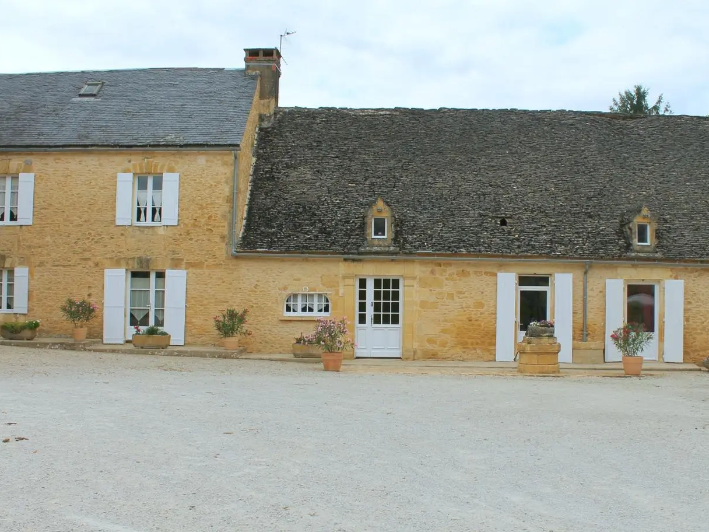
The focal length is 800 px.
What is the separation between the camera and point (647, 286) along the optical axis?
1703 cm

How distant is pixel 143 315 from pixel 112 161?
337 cm

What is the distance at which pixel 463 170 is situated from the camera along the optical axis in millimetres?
18500

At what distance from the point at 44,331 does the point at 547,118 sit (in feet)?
42.8

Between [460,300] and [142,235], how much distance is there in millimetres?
6919

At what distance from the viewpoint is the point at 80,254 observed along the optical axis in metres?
17.5

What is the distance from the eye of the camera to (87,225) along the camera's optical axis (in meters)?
17.5

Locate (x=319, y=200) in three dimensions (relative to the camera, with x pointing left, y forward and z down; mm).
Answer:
(758, 17644, -1426)

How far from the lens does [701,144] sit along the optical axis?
19591mm

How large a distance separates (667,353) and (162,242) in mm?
10999

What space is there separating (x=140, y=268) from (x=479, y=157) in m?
8.12

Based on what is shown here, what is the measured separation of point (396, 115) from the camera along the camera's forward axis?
20.4 m

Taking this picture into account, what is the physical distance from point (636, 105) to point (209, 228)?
23.5 m

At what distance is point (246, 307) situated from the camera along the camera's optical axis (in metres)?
17.0

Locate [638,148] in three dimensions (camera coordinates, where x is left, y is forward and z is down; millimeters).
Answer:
(-6993, 19445, -2892)

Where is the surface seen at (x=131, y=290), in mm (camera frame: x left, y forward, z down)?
(4800, 17510, 534)

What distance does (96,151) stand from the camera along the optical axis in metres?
17.5

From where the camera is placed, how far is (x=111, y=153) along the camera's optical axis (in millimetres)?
17450
